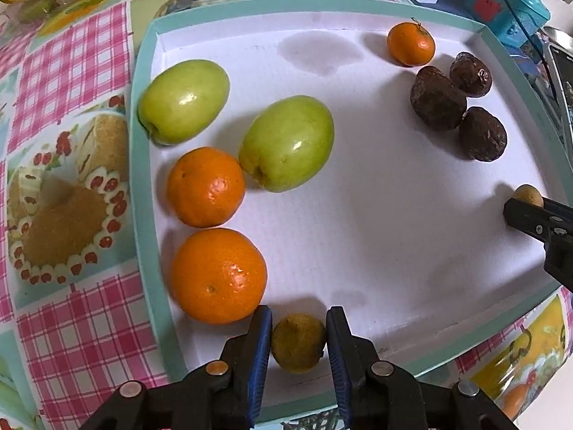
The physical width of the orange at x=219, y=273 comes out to 1.4 in.
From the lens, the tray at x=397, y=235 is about 5.5 in away.
